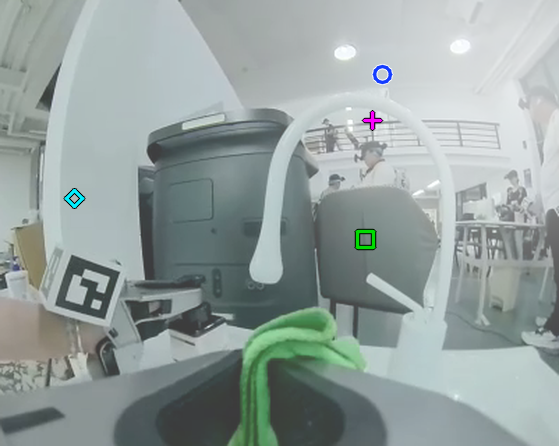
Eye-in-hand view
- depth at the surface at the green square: 664 millimeters
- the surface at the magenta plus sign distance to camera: 5284 millimeters
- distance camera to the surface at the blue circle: 4559 millimeters
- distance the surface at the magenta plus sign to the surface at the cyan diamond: 6350 millimeters
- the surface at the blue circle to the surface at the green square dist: 5890 millimeters
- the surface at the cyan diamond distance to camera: 378 millimeters
